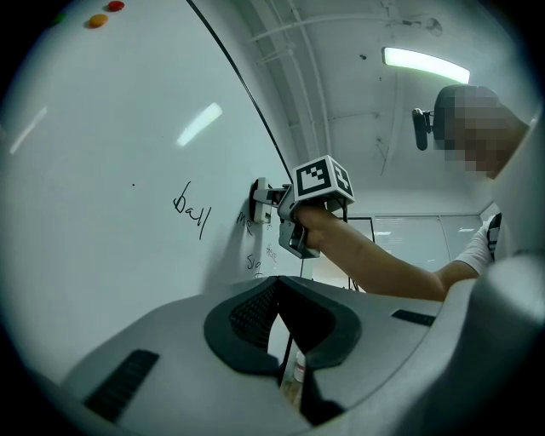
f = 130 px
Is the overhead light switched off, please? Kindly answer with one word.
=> No
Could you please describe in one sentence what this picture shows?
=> A fisheye view past a dark gripper shows a person with a device on their head holding a tool with a black-and-white marker cube against a whiteboard with handwriting on it.
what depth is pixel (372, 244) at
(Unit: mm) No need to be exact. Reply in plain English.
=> It's roughly 162 mm from the lens.
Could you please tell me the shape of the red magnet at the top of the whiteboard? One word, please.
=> Round
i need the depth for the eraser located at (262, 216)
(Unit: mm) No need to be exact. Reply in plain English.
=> Estimated at 295 mm.
